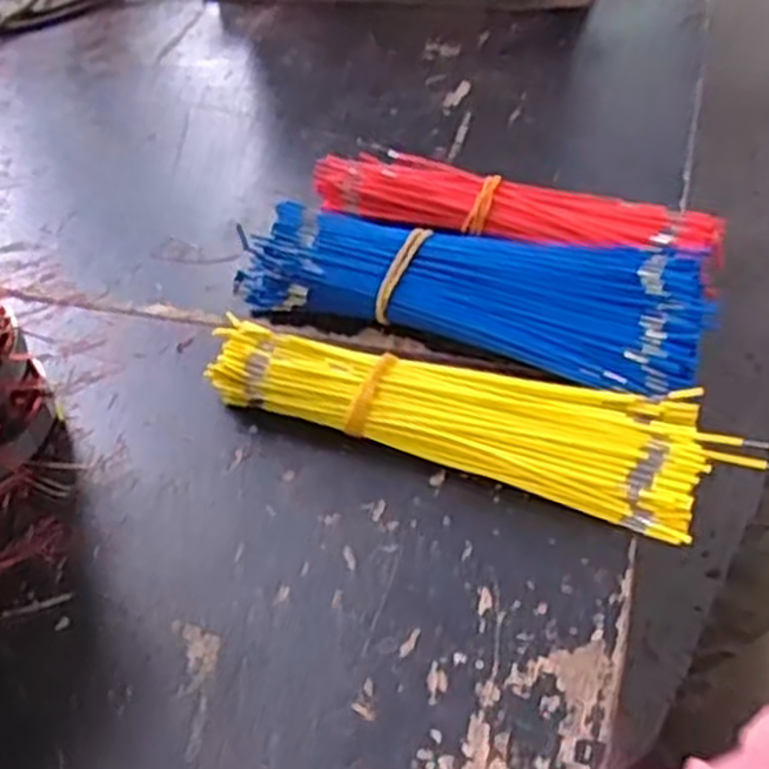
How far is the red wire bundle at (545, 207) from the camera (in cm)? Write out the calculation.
Edge pixels: (314, 173), (722, 242)
Physical size ~ 24.9 cm
Apparent size = sqrt((722 - 314)**2 + (242 - 173)**2) = 414 px
Focal length ~ 980 px
Distance from the camera = focal length * physical size / apparent size = 980 * 24.9 / 414 = 58.9 cm
